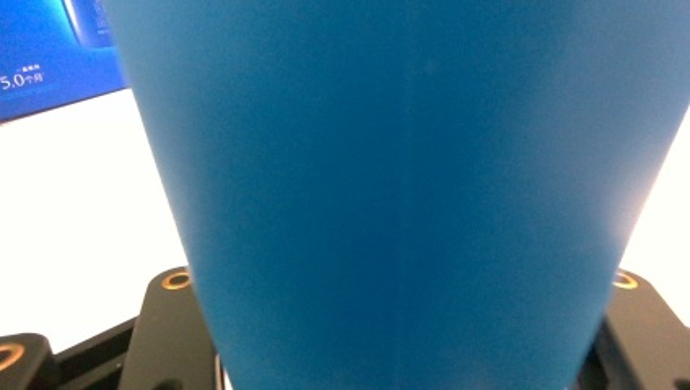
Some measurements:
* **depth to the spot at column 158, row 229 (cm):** 17
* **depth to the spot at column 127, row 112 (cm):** 33
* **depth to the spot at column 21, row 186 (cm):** 22
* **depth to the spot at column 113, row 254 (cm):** 16
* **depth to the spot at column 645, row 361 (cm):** 6
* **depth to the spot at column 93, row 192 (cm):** 21
